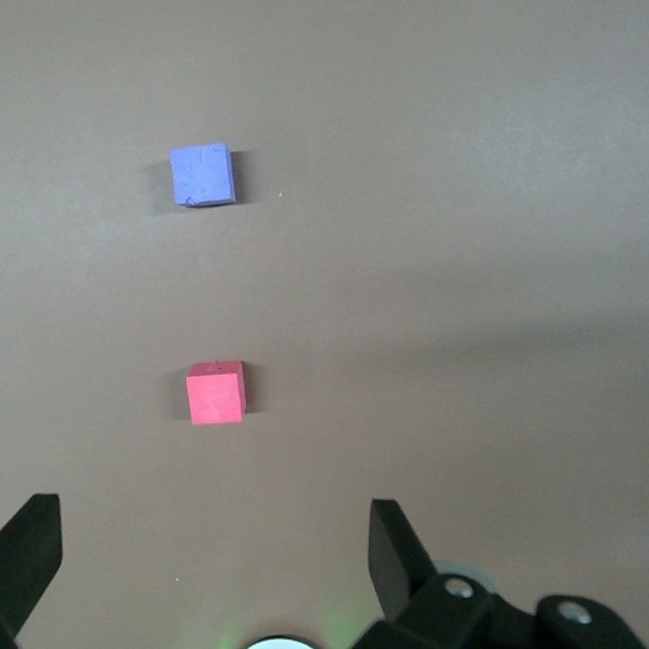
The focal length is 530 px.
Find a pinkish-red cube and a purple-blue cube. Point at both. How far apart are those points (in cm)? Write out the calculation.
Pinkish-red cube: pixel (215, 384), depth: about 60.2 cm
Purple-blue cube: pixel (200, 168), depth: about 56.1 cm
Difference in the image plane: about 23.6 cm
Depth difference = 60.2 - 56.1 = 4.1 cm
Straight-line distance = sqrt(difference in the image plane^2 + depth difference^2) = sqrt(23.6^2 + 4.1^2) = 24.0 cm
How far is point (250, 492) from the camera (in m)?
0.686
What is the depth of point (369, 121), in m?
0.593
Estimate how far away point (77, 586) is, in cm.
73.0
